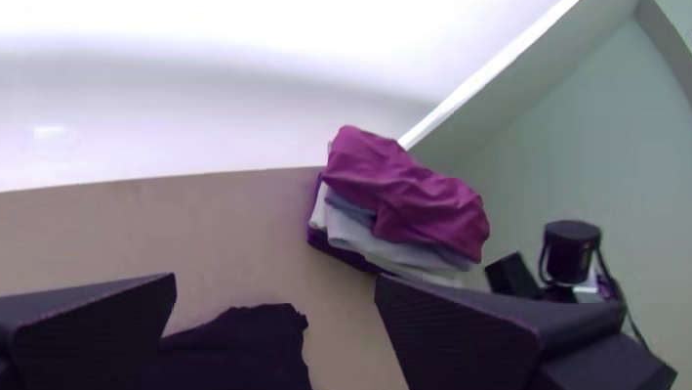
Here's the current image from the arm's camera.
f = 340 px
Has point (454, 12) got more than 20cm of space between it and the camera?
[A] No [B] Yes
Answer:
B
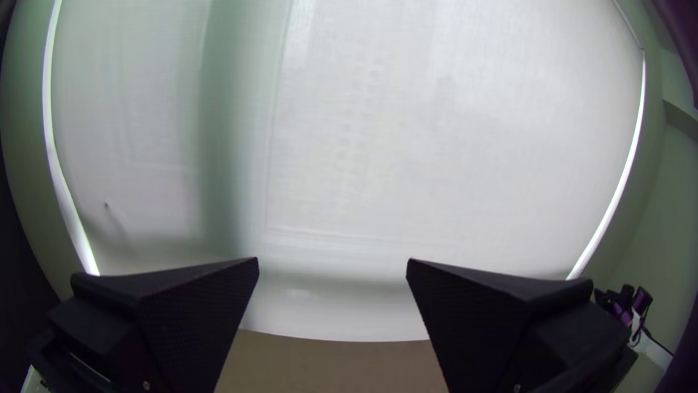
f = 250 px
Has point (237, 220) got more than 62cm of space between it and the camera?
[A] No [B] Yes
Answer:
A
